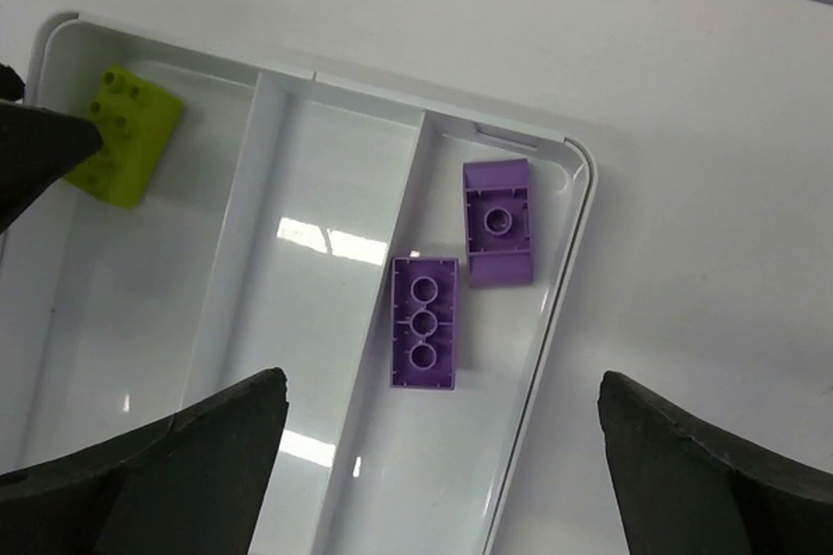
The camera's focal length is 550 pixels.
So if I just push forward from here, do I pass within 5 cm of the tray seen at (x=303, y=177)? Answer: no
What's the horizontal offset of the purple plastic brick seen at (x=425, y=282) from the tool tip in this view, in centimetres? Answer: left by 1.2 cm
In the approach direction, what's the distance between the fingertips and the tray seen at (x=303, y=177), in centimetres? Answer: ~15.9 cm
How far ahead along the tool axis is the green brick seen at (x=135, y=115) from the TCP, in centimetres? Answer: ~16.9 cm
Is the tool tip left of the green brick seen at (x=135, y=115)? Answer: no
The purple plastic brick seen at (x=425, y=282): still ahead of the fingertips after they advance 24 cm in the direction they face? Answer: no
